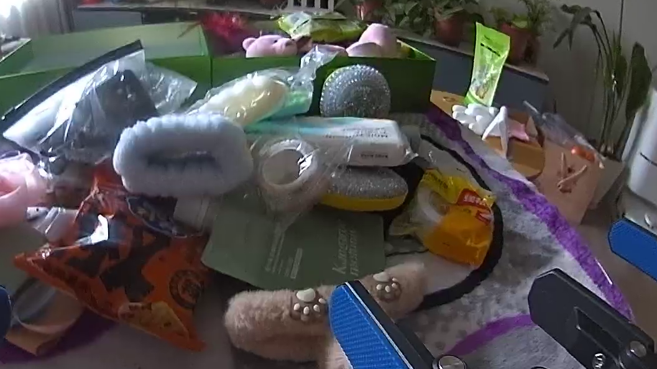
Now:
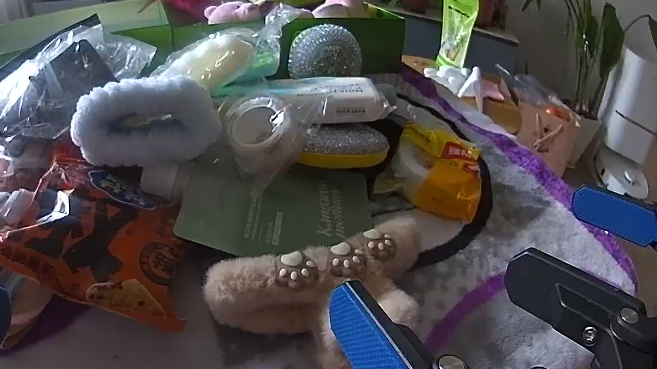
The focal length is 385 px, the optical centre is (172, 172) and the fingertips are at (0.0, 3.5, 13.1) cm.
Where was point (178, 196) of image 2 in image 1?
[208, 227]
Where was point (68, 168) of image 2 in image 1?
[108, 194]
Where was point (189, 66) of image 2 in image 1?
[226, 104]
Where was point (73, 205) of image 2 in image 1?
[111, 230]
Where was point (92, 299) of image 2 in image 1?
[123, 317]
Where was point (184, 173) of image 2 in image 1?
[215, 205]
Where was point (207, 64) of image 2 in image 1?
[243, 103]
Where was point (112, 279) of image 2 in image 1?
[143, 301]
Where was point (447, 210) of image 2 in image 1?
[457, 255]
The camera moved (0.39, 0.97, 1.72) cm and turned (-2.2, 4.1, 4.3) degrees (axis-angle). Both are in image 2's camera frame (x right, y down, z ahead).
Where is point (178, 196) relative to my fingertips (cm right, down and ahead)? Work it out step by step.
Match in image 1: (208, 227)
Lens distortion: small
Corrected for the turn = (208, 227) rotated by (2.2, -4.1, -4.3) degrees = (184, 210)
Parallax in y = 210 - 196 = 14 px
Pixels from centre = 210 - 172 = 38 px
Depth = (focal length × move down - pixels from centre × move ahead) / parallax = (385 × 0.97 - 38 × 1.72) / 14 = (373.45 - 65.36) / 14 = 308.09 / 14 = 22.0 cm
Right of the camera = (x - centre x) × depth / focal length = (178 - 172) × 22.0 / 385 = 0.3 cm
Down from the camera = (y - centre y) × depth / focal length = (196 - 172) × 22.0 / 385 = 1.4 cm
From the fingertips = (right, down, depth) - fingertips = (0.3, 1.4, 22.0) - (0.0, 3.5, 13.1) = (0.3, -2.1, 8.9) cm
Would the fingertips close on that exact spot? no
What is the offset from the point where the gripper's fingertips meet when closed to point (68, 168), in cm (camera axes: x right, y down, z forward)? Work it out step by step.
Match in image 1: (108, 194)
Lens distortion: small
Corrected for the turn = (108, 194) rotated by (2.2, -4.1, -4.3) degrees = (81, 185)
Parallax in y = 185 - 168 = 17 px
Pixels from centre = 185 - 172 = 13 px
Depth = (focal length × move down - pixels from centre × move ahead) / parallax = (385 × 0.97 - 13 × 1.72) / 17 = (373.45 - 22.36) / 17 = 351.09 / 17 = 20.7 cm
Right of the camera = (x - centre x) × depth / focal length = (68 - 172) × 20.7 / 385 = -5.6 cm
Down from the camera = (y - centre y) × depth / focal length = (168 - 172) × 20.7 / 385 = -0.2 cm
From the fingertips = (right, down, depth) - fingertips = (-5.6, -0.2, 20.7) - (0.0, 3.5, 13.1) = (-5.6, -3.7, 7.6) cm
Would the fingertips close on that exact spot? no
